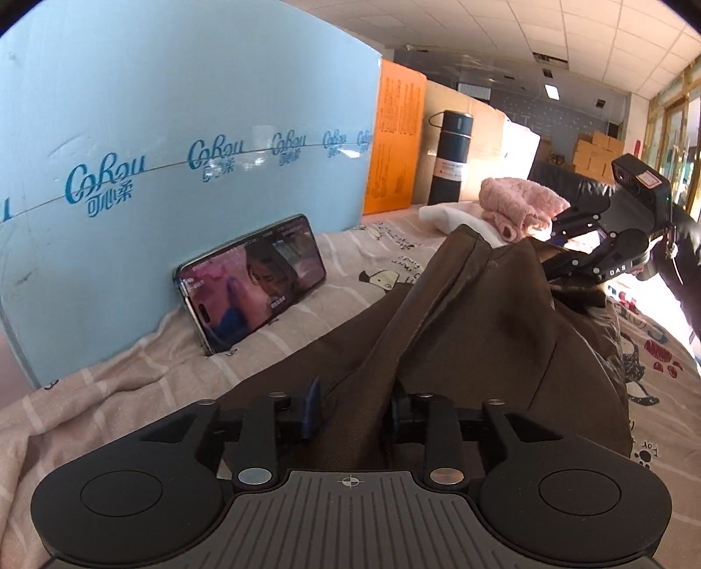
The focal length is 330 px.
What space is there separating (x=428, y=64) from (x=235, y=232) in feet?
22.415

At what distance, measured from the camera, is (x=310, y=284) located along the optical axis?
318 mm

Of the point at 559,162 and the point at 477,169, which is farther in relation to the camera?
the point at 559,162

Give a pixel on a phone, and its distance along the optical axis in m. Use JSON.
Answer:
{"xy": [254, 280], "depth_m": 0.258}

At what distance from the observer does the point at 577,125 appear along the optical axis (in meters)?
4.688

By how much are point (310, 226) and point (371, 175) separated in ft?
0.816

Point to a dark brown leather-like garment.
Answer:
(482, 332)

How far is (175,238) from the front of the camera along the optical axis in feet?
0.637

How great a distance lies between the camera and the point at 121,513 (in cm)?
4.0

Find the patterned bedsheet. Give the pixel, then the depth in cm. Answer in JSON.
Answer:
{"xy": [341, 258], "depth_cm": 36.7}

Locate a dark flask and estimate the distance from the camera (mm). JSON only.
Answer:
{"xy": [451, 161], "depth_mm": 598}

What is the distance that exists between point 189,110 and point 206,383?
17.5 centimetres

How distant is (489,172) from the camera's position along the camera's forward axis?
843mm

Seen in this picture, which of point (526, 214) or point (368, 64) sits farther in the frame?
point (526, 214)

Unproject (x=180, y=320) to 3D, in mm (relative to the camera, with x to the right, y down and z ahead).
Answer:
(-123, 14, 212)

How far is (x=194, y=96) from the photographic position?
0.162 m

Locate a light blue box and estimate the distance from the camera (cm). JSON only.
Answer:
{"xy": [175, 131], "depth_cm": 16.2}

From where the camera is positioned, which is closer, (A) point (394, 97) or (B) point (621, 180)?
(B) point (621, 180)

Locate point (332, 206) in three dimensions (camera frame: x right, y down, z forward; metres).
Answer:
(-0.025, -0.114, 0.385)

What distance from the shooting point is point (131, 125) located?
13.2cm

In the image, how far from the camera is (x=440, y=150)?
0.597 meters

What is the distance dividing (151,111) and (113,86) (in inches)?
1.27
